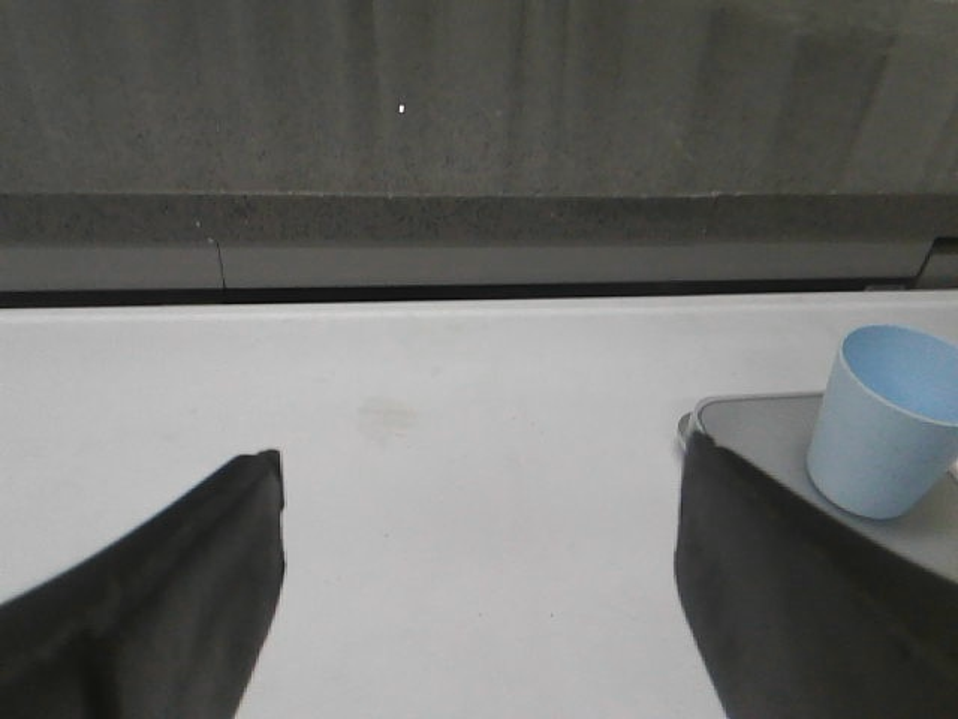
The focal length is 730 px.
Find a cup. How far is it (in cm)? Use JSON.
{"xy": [883, 445], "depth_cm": 35.1}
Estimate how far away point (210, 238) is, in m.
0.531
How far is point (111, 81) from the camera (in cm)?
65.4
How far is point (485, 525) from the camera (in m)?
0.421
